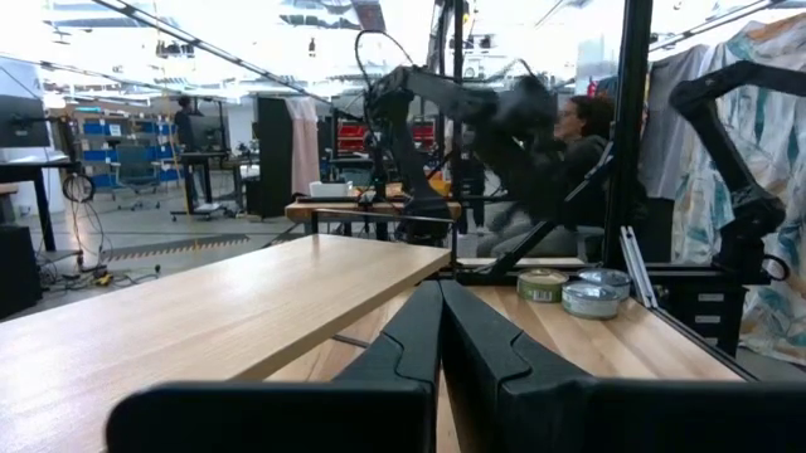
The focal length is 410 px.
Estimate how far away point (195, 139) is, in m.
5.102
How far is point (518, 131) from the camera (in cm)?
57.3
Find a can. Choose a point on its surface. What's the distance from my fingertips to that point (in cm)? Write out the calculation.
Where the fingertips would meet: at (443, 301), depth ≈ 11.0 cm
Can: at (542, 282), depth ≈ 69.3 cm
Forward = object depth − fingertip depth = 69.3 − 11.0 = 58.3 cm
Right of the fingertips ≈ 22.2 cm
Down from the fingertips ≈ 7.0 cm
Straight-line distance = √(forward² + right² + down²) = √(58.3² + 22.2² + 7.0²) = 62.8 cm
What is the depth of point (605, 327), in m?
0.587
